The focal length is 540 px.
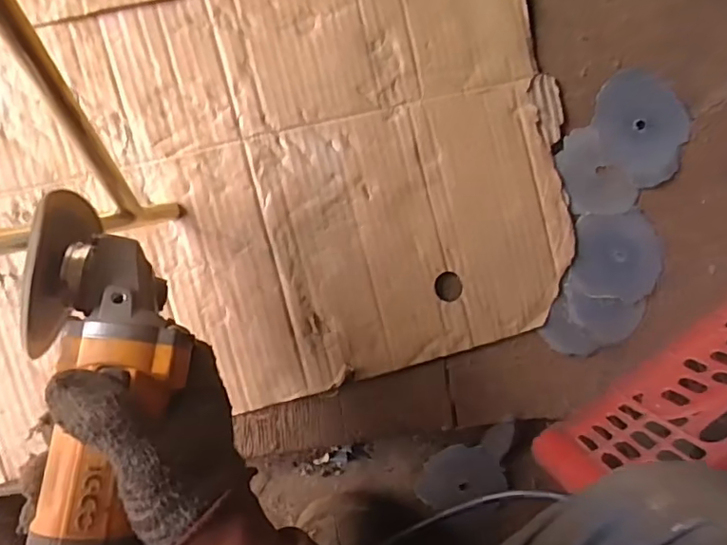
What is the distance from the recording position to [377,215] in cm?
45.5

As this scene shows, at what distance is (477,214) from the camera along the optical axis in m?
0.463

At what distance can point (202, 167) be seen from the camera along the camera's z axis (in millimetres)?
437

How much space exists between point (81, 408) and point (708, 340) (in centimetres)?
47.8

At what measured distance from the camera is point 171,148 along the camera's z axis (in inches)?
17.04

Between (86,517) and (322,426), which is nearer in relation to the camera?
(86,517)

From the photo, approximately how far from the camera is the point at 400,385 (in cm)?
47.4

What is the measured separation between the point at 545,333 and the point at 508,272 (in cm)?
6.5

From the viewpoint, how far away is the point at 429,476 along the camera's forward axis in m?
0.518

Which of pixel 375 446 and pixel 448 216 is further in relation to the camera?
pixel 375 446

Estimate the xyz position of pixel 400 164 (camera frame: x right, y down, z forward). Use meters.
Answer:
(0.031, -0.090, 0.456)

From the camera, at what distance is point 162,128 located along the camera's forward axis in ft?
1.411

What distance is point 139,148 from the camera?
0.430 metres

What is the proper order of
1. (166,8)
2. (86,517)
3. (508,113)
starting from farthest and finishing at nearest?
(508,113) > (166,8) > (86,517)

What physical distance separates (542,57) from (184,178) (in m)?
0.321

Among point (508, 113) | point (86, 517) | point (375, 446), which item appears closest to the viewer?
point (86, 517)

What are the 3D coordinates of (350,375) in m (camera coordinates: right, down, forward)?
(-0.011, 0.087, 0.458)

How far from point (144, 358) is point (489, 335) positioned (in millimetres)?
287

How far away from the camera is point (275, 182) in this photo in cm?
44.4

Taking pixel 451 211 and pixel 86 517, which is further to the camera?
pixel 451 211

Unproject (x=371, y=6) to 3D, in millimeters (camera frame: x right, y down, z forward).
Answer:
(6, -215, 437)

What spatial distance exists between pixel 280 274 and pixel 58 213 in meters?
0.175

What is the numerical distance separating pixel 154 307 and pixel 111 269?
0.109ft
